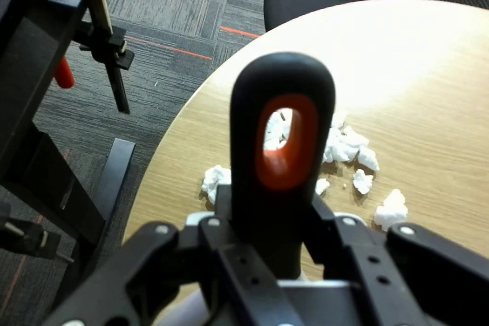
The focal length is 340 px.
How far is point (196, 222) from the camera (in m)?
0.14
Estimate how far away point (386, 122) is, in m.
0.44
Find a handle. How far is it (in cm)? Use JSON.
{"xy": [285, 80], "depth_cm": 10.0}
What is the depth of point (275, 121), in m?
0.42
